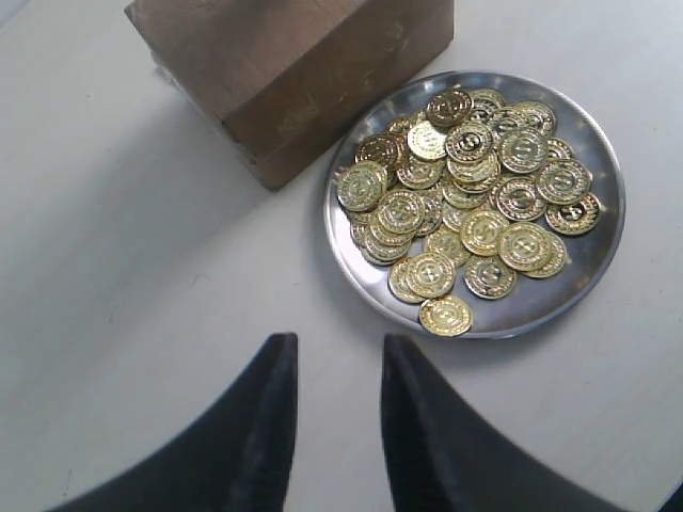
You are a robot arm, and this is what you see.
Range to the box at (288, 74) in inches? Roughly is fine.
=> 13 in.
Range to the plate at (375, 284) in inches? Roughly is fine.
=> 14 in.
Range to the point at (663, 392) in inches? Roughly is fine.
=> 12 in.
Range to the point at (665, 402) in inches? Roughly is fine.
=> 12 in.
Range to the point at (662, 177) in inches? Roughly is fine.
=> 14 in.
